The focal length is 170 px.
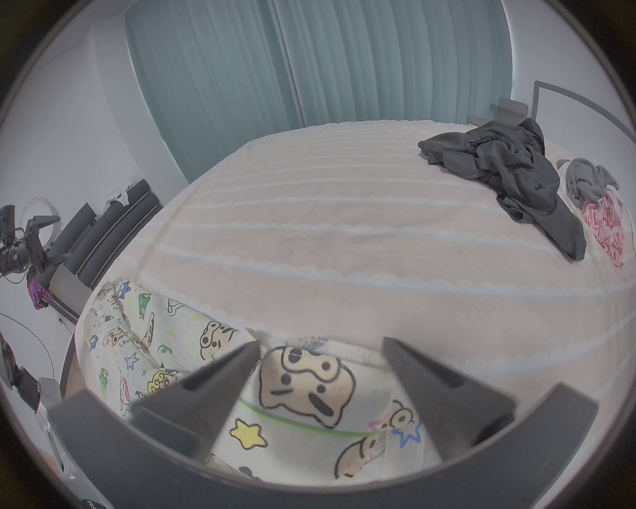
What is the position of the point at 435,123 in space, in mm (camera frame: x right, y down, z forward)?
(624, -694, 655)

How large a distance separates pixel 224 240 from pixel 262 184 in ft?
0.66

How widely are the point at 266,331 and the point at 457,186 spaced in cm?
38.8

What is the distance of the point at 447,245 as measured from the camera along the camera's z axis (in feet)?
0.58

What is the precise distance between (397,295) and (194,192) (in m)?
0.70

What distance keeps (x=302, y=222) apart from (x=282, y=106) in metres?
1.41

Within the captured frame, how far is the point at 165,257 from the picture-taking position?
283 millimetres

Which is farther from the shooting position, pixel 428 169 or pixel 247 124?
pixel 247 124

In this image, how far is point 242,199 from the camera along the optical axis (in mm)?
368

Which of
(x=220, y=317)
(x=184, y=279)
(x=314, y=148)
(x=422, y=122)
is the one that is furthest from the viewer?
(x=422, y=122)

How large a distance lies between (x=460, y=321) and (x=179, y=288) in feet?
1.17

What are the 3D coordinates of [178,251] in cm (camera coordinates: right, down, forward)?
(-28.2, -0.8, 28.6)

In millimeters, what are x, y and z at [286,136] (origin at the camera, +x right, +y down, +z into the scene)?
(-184, -686, 862)

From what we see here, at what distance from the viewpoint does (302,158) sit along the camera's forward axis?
47.9 cm

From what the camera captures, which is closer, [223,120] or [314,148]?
[314,148]

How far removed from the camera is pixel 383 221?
22.7 cm

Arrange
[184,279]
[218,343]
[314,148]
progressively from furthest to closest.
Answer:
1. [314,148]
2. [184,279]
3. [218,343]

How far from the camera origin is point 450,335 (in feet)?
0.38

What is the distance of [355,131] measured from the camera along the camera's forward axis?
64.8 cm

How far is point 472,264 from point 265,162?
24.75 inches

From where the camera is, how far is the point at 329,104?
101.2 cm

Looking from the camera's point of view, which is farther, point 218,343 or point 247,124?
point 247,124

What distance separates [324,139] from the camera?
62.1 cm
